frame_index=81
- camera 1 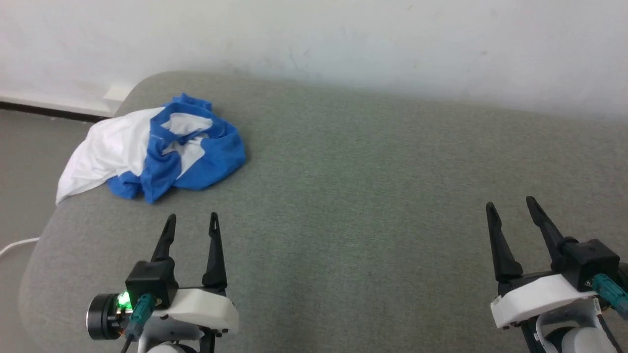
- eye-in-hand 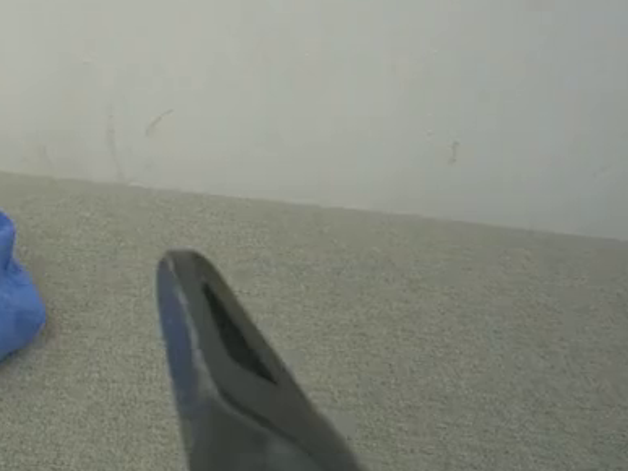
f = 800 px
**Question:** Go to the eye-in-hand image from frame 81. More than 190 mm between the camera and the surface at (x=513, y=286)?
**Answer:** yes

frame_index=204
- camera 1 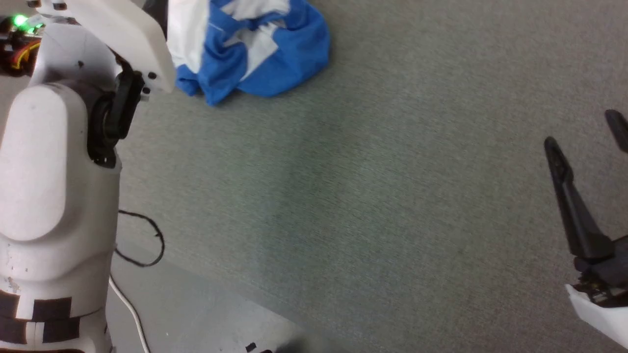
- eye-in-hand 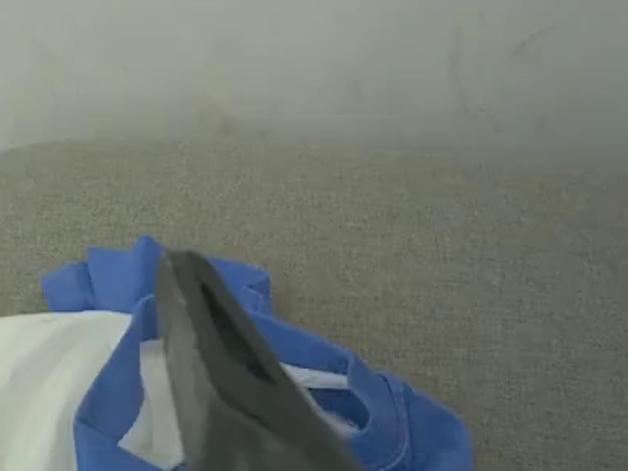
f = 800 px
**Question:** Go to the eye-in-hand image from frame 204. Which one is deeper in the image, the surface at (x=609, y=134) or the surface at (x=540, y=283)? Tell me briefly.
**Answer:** Looks like the surface at (x=609, y=134).

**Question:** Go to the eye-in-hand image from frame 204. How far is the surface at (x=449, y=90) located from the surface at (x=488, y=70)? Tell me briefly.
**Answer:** About 26 mm apart.

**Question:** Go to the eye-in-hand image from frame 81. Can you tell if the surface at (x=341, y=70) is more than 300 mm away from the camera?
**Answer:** yes

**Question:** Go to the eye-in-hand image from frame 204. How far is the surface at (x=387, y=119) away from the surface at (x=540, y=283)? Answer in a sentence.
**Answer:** I'd say 199 mm.

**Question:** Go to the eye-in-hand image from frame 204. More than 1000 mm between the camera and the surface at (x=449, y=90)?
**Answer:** no

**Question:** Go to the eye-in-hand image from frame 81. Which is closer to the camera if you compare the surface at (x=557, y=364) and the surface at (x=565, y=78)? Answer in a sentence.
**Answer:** The surface at (x=557, y=364) is the nearer one.

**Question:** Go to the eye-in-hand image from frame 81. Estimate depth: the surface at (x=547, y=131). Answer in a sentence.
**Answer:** The depth is 664 mm.

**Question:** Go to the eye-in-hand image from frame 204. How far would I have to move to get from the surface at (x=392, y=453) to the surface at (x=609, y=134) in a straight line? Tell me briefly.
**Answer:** Close to 337 mm.

